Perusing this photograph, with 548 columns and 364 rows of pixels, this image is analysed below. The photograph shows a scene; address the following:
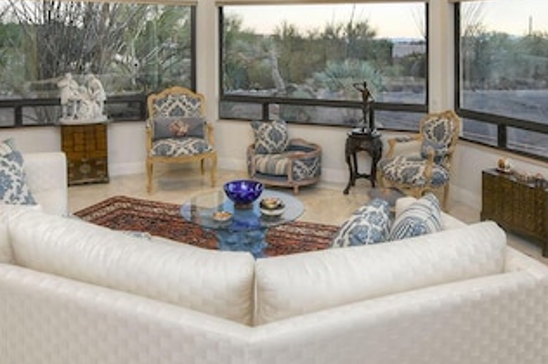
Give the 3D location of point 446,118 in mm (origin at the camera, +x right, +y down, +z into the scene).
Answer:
(1624, -601, 5549)

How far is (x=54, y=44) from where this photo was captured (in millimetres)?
6361

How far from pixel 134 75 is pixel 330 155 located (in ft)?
8.02

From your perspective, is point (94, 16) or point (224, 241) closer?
point (224, 241)

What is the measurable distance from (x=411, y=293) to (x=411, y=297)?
2 centimetres

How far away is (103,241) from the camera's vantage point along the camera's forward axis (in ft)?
6.58

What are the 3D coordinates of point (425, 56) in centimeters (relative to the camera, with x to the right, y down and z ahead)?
(158, -131, 608)

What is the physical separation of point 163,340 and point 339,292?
1.72ft

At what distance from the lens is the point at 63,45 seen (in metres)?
6.40

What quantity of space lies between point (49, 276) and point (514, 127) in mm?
4318

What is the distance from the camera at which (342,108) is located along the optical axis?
6570mm

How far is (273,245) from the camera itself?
4.50 metres

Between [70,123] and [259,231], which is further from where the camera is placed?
[70,123]

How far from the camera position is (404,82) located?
20.5ft

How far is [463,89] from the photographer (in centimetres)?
583

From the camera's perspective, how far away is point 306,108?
6.74 metres

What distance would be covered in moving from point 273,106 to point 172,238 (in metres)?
2.67

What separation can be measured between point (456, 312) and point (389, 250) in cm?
27

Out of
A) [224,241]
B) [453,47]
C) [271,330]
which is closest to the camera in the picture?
[271,330]

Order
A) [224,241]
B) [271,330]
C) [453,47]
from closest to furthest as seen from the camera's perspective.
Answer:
[271,330] → [224,241] → [453,47]

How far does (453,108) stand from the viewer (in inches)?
233

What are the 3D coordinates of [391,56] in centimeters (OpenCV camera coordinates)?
(126, -135, 628)
